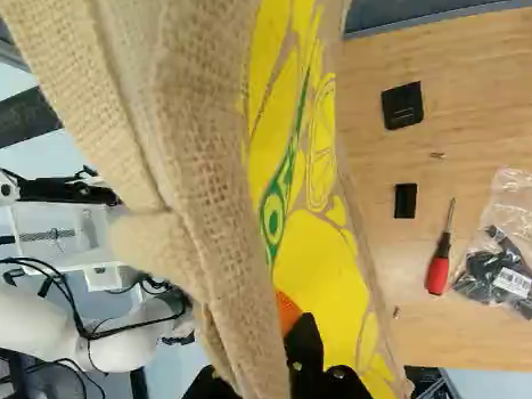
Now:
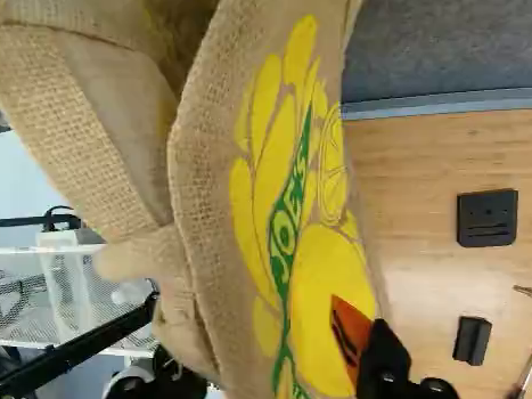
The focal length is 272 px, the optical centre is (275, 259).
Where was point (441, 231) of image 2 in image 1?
[373, 121]
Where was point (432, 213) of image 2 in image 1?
[366, 108]
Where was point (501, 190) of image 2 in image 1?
[410, 84]
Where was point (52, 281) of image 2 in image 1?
[81, 231]
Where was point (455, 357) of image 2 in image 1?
[395, 216]
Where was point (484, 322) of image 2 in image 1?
[412, 183]
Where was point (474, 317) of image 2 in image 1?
[404, 183]
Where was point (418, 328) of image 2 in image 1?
[367, 199]
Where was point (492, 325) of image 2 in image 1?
[419, 186]
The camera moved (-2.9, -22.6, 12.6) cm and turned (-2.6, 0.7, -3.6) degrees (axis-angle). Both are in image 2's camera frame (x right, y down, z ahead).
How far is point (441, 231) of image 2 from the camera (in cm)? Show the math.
Same point in image 1: (373, 121)
Lens distortion: small
With the camera's turn undone = (373, 121) rotated by (2.6, -0.7, 3.6) degrees = (381, 112)
Parallax in y = 112 - 231 = -119 px
Pixels from centre = 112 - 259 = -147 px
Depth = (focal length · move down - pixels from centre · move ahead) / parallax = (272 · (-22.6) - (-147) · 12.6) / (-119) = (-6147.2 - (-1852.2)) / (-119) = -4295 / (-119) = 36.1 cm
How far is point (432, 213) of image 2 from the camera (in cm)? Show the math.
Same point in image 1: (366, 108)
Lens distortion: small
With the camera's turn undone = (366, 108) rotated by (2.6, -0.7, 3.6) degrees = (375, 98)
Parallax in y = 98 - 213 = -115 px
Pixels from centre = 98 - 259 = -161 px
Depth = (focal length · move down - pixels from centre · move ahead) / parallax = (272 · (-22.6) - (-161) · 12.6) / (-115) = (-6147.2 - (-2028.6)) / (-115) = -4118.6 / (-115) = 35.8 cm
